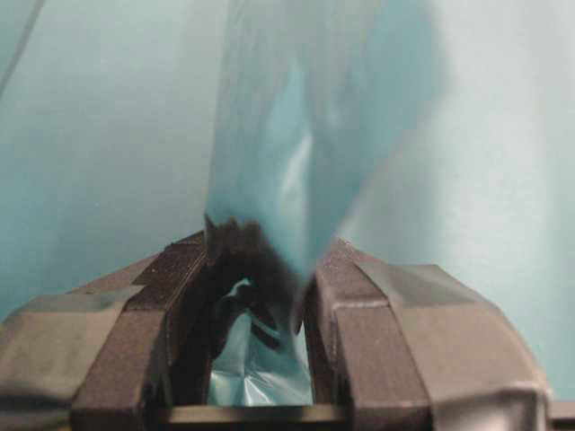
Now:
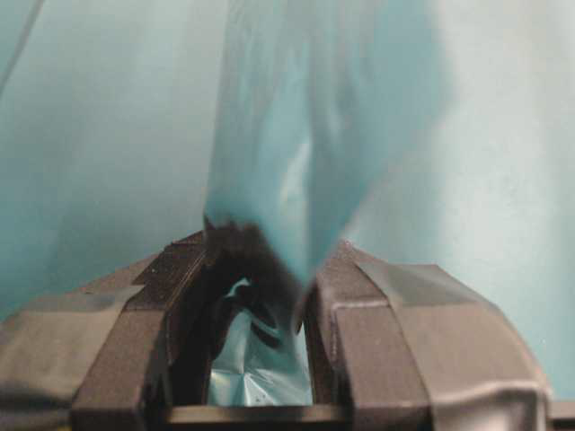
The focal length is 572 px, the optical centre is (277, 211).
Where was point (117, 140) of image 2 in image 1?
[117, 142]
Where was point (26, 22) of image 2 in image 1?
[26, 25]
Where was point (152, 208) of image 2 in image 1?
[152, 210]
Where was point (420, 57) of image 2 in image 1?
[417, 60]
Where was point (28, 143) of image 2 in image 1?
[28, 145]
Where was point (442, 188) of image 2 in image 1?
[440, 190]
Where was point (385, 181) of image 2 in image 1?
[384, 183]
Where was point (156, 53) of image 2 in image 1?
[156, 56]
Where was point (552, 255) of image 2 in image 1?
[550, 256]
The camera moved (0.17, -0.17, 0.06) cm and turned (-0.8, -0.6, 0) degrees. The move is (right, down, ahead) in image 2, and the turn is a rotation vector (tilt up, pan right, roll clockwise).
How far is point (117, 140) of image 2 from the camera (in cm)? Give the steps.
Match in image 1: (117, 142)
Lens distortion: small
With the camera's turn undone = (117, 142) rotated by (0.8, 0.6, 0) degrees = (123, 134)
Parallax in x = 123 − 117 = 6 px, too small to triangulate
Depth by eye ≈ 17.5 cm
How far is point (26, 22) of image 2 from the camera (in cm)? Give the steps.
Match in image 1: (26, 25)
Lens distortion: small
With the camera's turn undone = (26, 25) rotated by (0.8, 0.6, 0) degrees = (32, 17)
Parallax in x = 32 − 26 = 6 px, too small to triangulate
Depth by eye ≈ 19.0 cm
